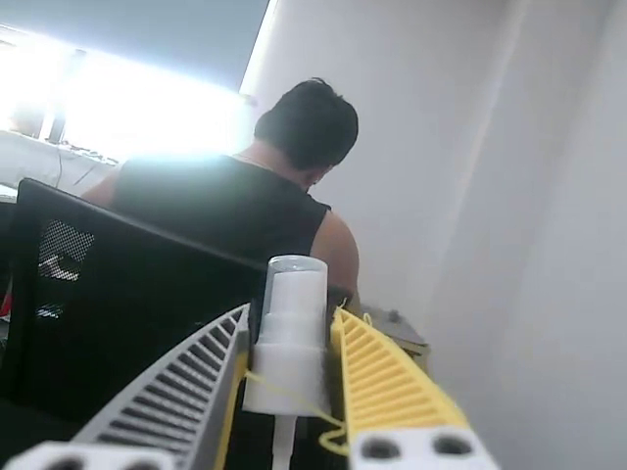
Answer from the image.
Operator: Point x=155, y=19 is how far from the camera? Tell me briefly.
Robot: Depth: 1.99 meters.
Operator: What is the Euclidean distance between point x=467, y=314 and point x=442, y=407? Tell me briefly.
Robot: Straight line: 1.59 meters.
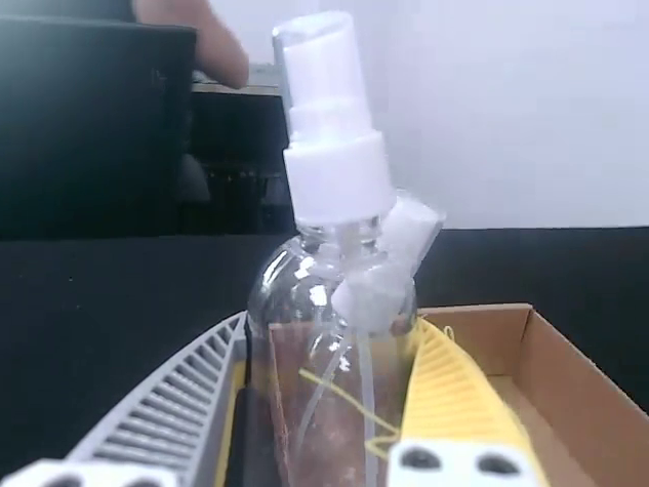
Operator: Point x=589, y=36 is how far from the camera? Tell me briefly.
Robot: Depth: 0.85 meters.
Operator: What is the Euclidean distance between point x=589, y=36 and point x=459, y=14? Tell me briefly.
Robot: Straight line: 0.36 meters.
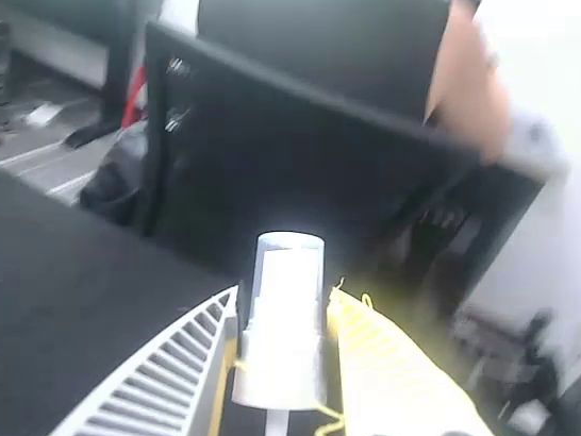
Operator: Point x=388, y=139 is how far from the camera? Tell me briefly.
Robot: Depth: 0.58 meters.
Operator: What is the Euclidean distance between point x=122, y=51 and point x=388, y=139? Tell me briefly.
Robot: Straight line: 1.90 meters.
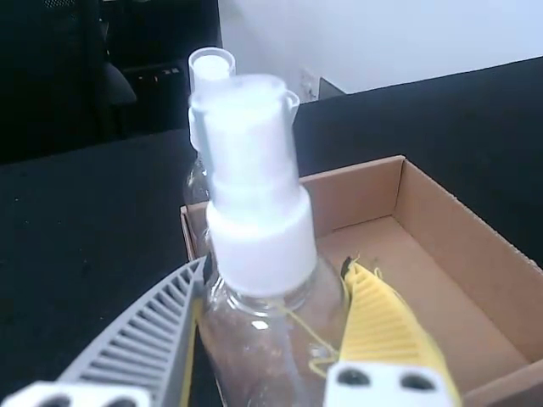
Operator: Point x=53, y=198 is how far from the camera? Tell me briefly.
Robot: Depth: 0.35 meters.
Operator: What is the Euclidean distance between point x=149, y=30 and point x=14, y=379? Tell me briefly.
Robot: Straight line: 1.45 meters.
